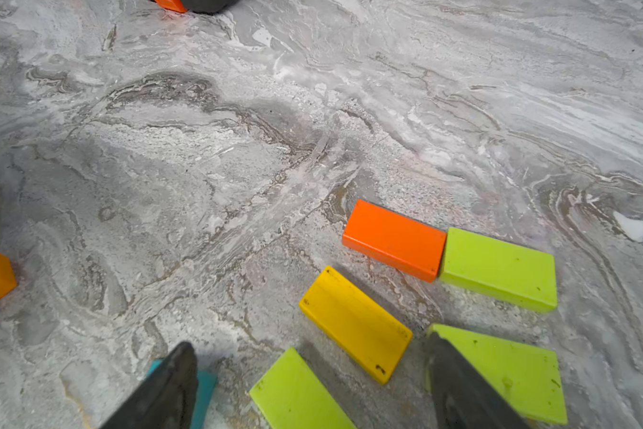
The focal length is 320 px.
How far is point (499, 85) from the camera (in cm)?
30.3
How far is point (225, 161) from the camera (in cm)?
26.9
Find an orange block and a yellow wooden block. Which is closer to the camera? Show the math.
Orange block: at (391, 238), depth ≈ 20.5 cm
Yellow wooden block: at (375, 339), depth ≈ 17.5 cm
Compare the depths: 17.5 < 20.5
Closer to the camera: yellow wooden block
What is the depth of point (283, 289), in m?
0.21
